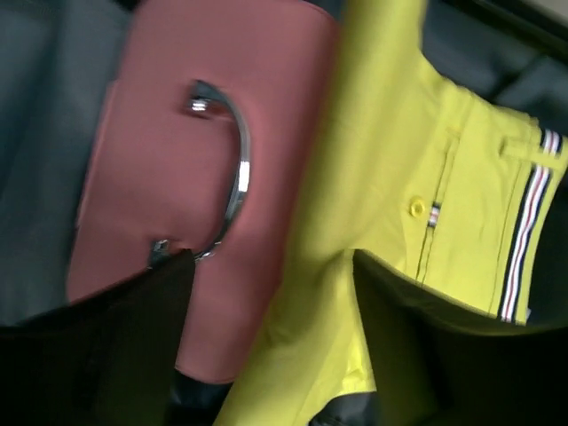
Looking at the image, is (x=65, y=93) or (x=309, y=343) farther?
(x=65, y=93)

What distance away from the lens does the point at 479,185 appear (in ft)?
0.875

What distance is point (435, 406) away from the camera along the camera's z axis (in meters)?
0.071

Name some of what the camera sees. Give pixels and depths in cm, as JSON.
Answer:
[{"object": "curved metal handle", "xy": [243, 172], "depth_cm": 16.2}, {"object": "dusty-pink case", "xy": [151, 133], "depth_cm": 18.1}]

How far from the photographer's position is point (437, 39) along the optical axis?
10.15 inches

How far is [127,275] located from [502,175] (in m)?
0.277

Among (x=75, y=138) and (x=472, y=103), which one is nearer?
(x=75, y=138)

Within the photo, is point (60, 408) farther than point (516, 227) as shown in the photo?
No

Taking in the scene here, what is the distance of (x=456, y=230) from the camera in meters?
0.261

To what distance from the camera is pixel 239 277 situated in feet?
0.552

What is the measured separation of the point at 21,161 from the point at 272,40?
165 millimetres

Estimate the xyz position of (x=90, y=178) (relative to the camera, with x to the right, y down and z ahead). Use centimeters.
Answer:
(-10.9, -2.2, 19.3)

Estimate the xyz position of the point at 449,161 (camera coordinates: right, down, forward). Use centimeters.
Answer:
(12.0, -4.2, 25.5)

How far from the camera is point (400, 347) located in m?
0.089

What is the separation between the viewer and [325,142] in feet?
0.474

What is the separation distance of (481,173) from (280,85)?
187 millimetres

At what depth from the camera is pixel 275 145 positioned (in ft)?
0.540

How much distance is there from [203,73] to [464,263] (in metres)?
0.227
